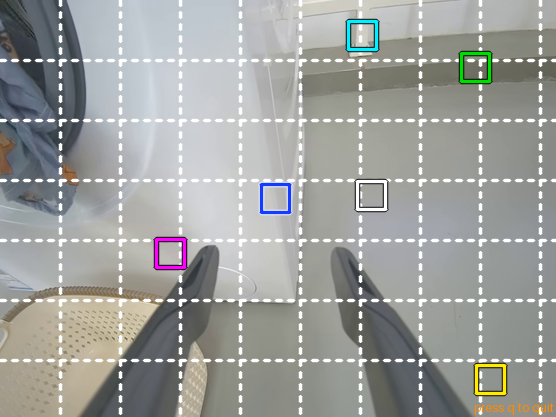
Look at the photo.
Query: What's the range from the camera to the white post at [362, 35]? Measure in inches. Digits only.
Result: 33.6
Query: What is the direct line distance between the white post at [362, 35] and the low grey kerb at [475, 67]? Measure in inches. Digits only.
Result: 13.1
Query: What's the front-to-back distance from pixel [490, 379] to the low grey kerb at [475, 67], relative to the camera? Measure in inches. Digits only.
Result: 17.7
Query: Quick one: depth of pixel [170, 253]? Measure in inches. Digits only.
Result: 14.2
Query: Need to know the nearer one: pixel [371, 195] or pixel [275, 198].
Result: pixel [275, 198]
